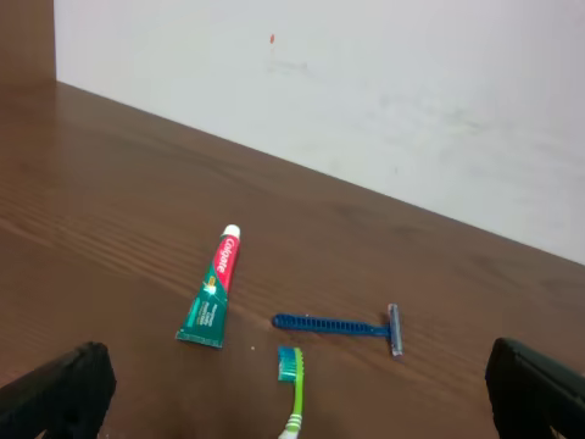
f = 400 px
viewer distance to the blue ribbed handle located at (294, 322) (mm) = 334
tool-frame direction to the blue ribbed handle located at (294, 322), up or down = down
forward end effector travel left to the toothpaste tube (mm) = 159
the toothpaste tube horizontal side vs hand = left
